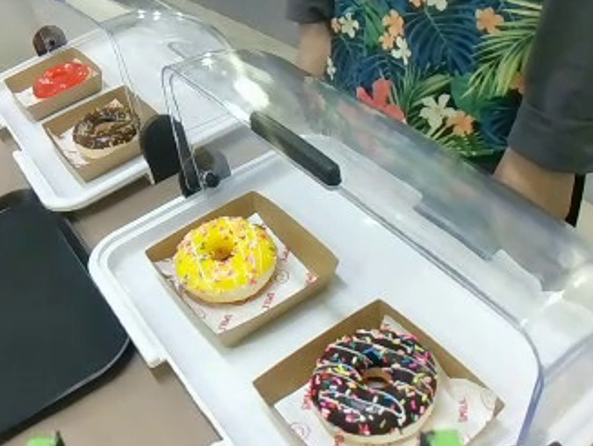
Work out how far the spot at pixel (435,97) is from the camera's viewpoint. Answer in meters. 0.629
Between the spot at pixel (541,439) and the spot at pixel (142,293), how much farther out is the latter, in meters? 0.235
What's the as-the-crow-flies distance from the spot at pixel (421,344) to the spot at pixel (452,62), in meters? 0.276
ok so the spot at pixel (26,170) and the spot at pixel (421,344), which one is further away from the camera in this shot spot at pixel (26,170)
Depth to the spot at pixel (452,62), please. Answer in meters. 0.597
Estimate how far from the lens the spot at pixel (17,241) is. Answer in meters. 0.697
